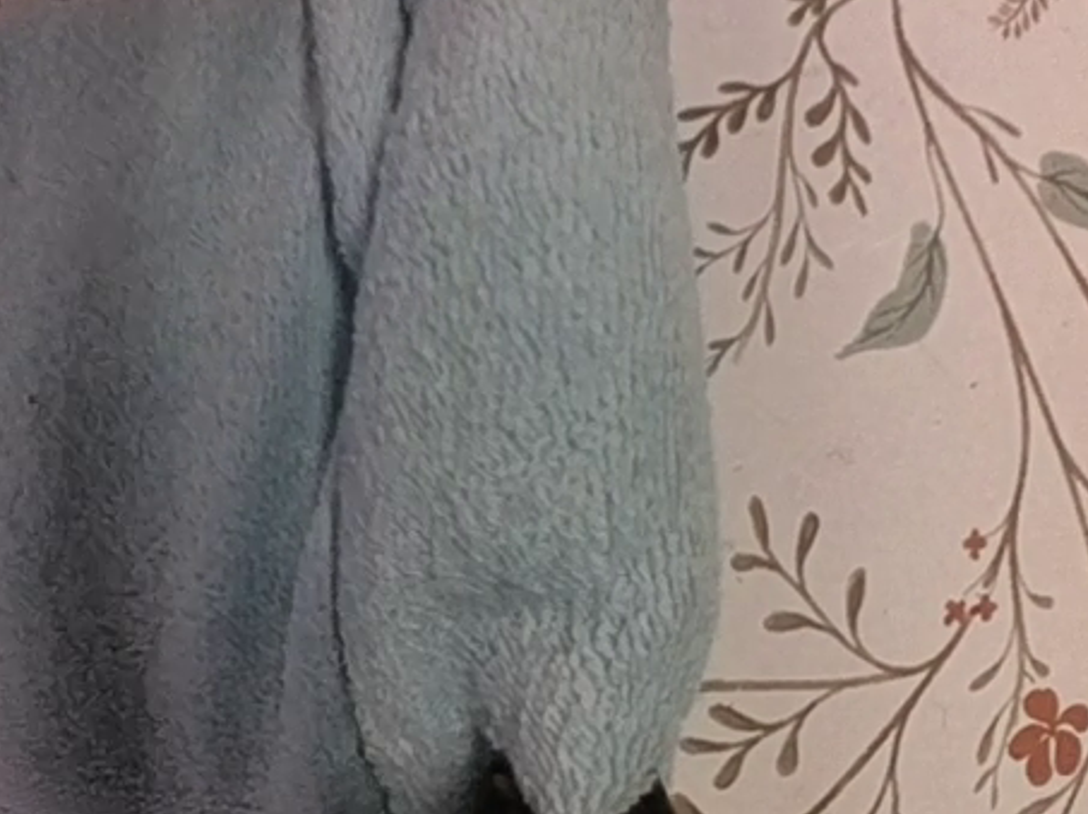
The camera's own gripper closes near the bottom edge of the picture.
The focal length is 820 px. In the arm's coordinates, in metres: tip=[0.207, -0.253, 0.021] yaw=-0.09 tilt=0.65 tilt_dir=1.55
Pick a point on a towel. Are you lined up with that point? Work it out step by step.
Towel: at (258, 416)
Spot straight below the gripper: (572, 793)
Error right in the image ≈ -0.045 m
Error up in the image ≈ 0.049 m
Image right, in the arm's axes = (cos(yaw), sin(yaw)) = (cos(-0.09), sin(-0.09)) = (0.996, -0.090)
Image up, in the arm's axes = (-sin(yaw), cos(yaw)) = (0.090, 0.996)
Move = error right × image right + error up × image up = -0.045 × (0.996, -0.090) + 0.049 × (0.090, 0.996) = (-0.040, 0.053) m
Target = tip + move = (0.207, -0.253) + (-0.040, 0.053) = (0.167, -0.200) m
Distance to move = √((-0.040)² + 0.053²) = 0.066 m
Lined up (within 0.02 m)? 0.066 ≥ 0.02, so no
